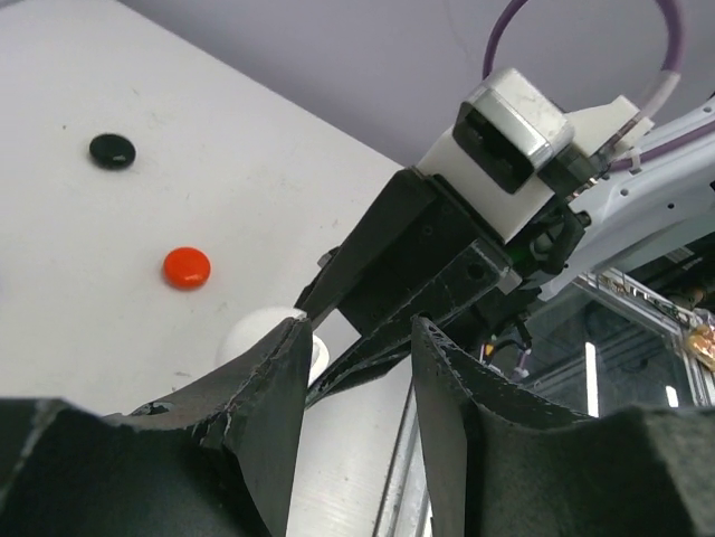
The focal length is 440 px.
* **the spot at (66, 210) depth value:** 46.8 cm
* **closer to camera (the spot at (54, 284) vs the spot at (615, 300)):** the spot at (54, 284)
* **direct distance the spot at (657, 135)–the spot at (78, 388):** 53.2 cm
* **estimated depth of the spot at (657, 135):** 34.5 cm
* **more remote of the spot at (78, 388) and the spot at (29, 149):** the spot at (29, 149)
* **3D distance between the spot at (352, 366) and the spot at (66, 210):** 42.3 cm
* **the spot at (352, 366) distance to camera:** 20.5 cm
